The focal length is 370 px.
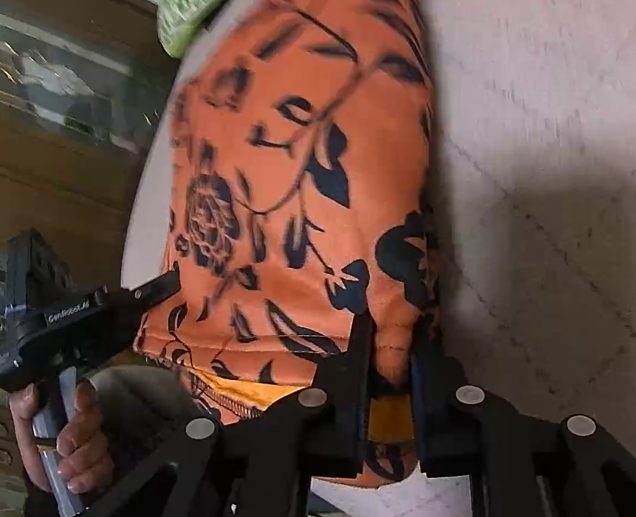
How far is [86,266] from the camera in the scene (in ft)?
3.600

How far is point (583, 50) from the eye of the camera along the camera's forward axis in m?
0.106

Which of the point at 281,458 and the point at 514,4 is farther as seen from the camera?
the point at 514,4

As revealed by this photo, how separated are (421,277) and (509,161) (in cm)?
6.4

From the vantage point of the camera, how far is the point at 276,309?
0.499ft

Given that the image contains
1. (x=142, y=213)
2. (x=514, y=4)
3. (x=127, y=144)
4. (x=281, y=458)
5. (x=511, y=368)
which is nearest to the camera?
(x=281, y=458)

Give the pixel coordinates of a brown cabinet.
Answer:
(20, 179)

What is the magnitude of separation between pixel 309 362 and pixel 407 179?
0.076 metres

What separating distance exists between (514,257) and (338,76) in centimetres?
10.3

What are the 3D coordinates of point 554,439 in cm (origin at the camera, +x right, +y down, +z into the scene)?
(4.9, 4.1, 6.1)

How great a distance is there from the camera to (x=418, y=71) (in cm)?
13.9

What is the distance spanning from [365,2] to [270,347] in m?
0.162

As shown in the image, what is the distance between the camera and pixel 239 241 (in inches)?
6.90

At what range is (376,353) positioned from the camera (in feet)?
0.364

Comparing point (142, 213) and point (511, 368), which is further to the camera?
point (142, 213)

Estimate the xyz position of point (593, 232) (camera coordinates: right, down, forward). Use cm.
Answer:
(9.4, -0.7, 10.0)

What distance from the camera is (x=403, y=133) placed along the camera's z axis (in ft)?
0.430

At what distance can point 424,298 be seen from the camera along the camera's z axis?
0.118m
